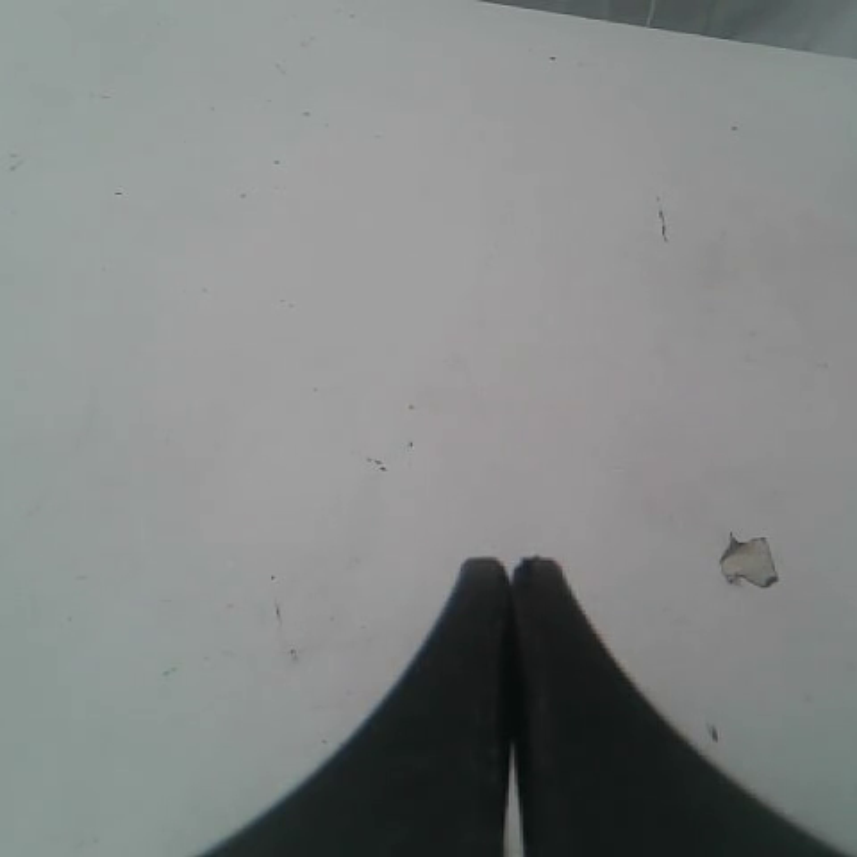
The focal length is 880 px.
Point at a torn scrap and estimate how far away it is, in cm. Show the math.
Location: (748, 561)
Edges: (720, 558), (775, 564)
Apparent size = √((775 - 720)² + (564 - 558)²) = 55 px
True size ≈ 1.9 cm
Depth = focal length · true size / apparent size = 880 · 1.9 / 55 = 30.4 cm
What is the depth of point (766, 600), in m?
0.29
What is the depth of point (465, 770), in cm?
7.0
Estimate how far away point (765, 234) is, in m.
0.44
